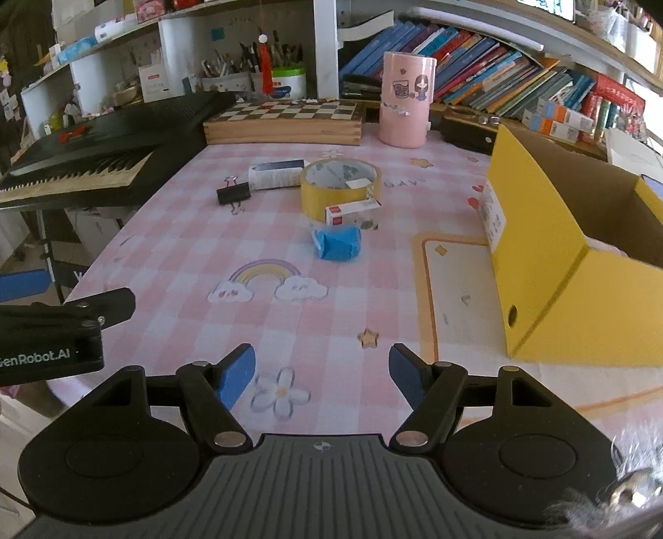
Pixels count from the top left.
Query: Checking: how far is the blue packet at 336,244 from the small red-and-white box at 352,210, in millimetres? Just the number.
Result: 43
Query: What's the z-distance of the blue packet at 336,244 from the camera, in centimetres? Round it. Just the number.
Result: 28
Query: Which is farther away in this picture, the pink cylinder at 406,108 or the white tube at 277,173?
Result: pink cylinder
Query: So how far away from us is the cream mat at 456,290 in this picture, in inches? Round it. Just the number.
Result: 10
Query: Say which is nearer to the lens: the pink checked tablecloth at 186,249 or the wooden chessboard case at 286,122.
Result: pink checked tablecloth
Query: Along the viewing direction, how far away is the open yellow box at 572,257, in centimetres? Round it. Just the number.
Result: 14
